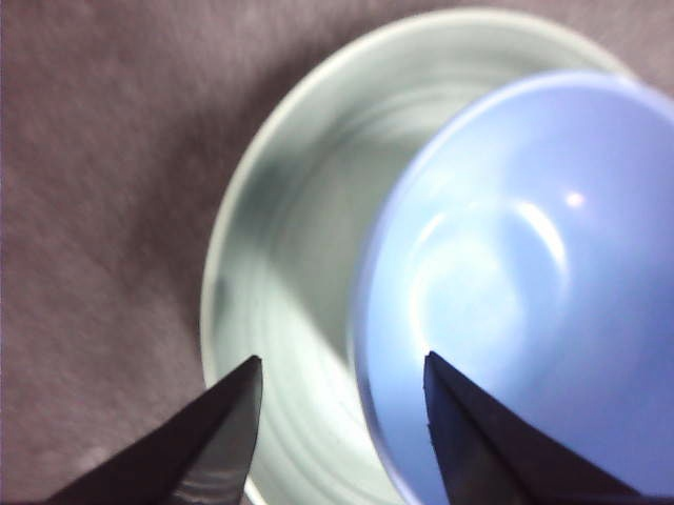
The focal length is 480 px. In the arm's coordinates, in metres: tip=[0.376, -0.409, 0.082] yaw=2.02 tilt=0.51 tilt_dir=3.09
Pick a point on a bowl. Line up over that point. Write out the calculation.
Bowl: pixel (527, 285)
Where the gripper would land: (314, 348)
Gap right in the picture ≈ 0.082 m
Gap up in the picture ≈ 0.021 m
Picture right, in the arm's axes = (cos(yaw), sin(yaw)) = (cos(2.02), sin(2.02)) = (-0.434, 0.901)
Picture up, in the arm's axes = (-sin(yaw), cos(yaw)) = (-0.901, -0.434)
Move = gap right · picture right + gap up · picture up = 0.082 · (-0.434, 0.901) + 0.021 · (-0.901, -0.434) = (-0.055, 0.065) m
Goal = tip + move = (0.376, -0.409) + (-0.055, 0.065) = (0.321, -0.344) m
Distance to move = √((-0.055)² + 0.065²) = 0.085 m
Lined up before the move (within 0.02 m)? 0.085 ≥ 0.02, so no
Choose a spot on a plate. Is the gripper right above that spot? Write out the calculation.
Plate: pixel (306, 242)
Where the gripper would land: (314, 348)
Gap right in the picture ≈ -0.003 m
Gap up in the picture ≈ 0.037 m
Picture right, in the arm's axes = (cos(yaw), sin(yaw)) = (cos(2.02), sin(2.02)) = (-0.434, 0.901)
Picture up, in the arm's axes = (-sin(yaw), cos(yaw)) = (-0.901, -0.434)
Move = gap right · picture right + gap up · picture up = -0.003 · (-0.434, 0.901) + 0.037 · (-0.901, -0.434) = (-0.032, -0.019) m
Goal = tip + move = (0.376, -0.409) + (-0.032, -0.019) = (0.344, -0.428) m
Distance to move = √((-0.032)² + (-0.019)²) = 0.037 m
Lined up (within 0.02 m)? 0.037 ≥ 0.02, so no
